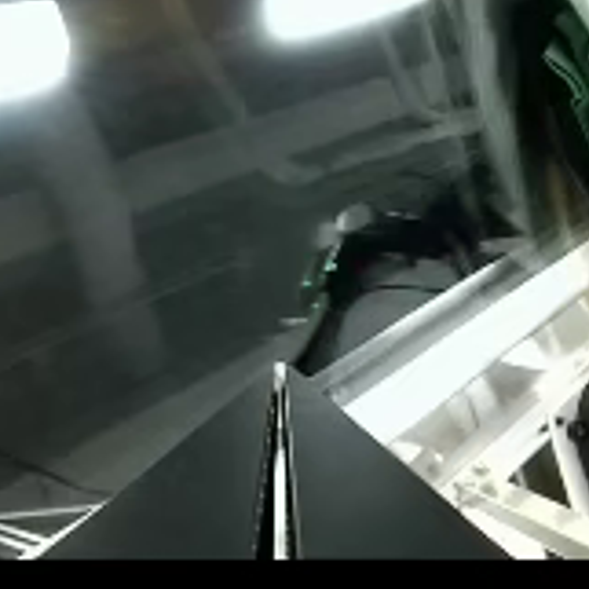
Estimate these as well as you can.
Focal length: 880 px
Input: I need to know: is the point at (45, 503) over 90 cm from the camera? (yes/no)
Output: no
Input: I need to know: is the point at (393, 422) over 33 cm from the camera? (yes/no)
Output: yes
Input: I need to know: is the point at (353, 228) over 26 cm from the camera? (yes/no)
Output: yes
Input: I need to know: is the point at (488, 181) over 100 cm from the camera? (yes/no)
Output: no
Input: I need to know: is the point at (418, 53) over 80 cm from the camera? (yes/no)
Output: no
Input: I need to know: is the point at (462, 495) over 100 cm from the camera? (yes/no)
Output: no
